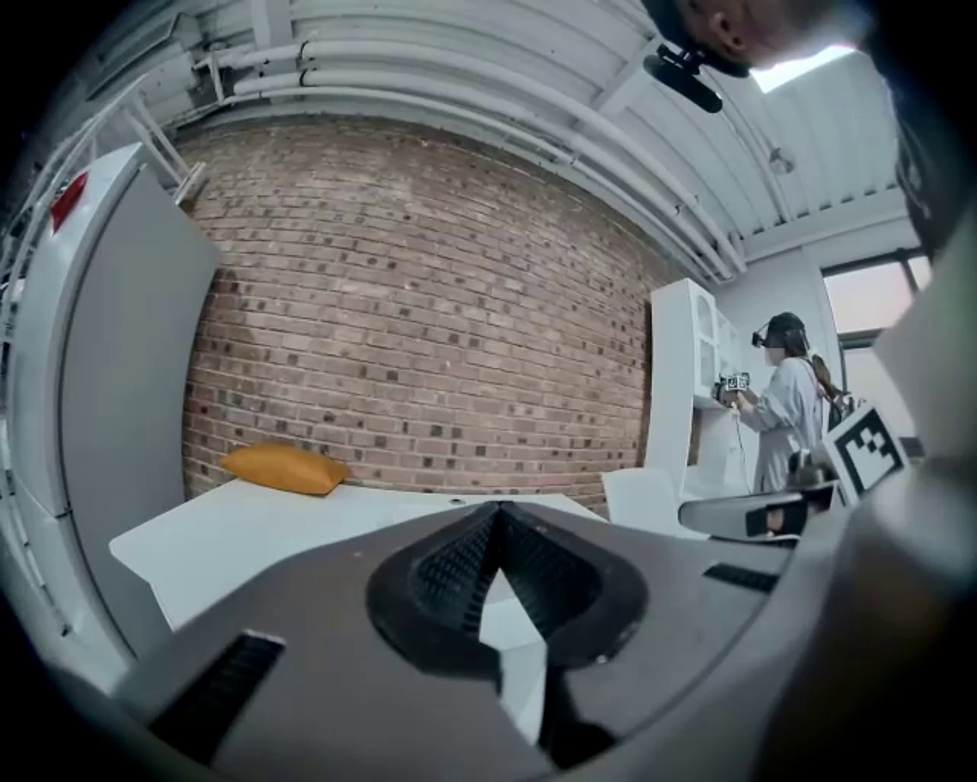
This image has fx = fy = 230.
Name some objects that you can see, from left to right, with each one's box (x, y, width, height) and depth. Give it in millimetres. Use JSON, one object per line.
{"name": "white chair", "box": [601, 467, 107, 72], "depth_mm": 799}
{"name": "white cabinet", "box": [646, 280, 94, 219], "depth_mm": 953}

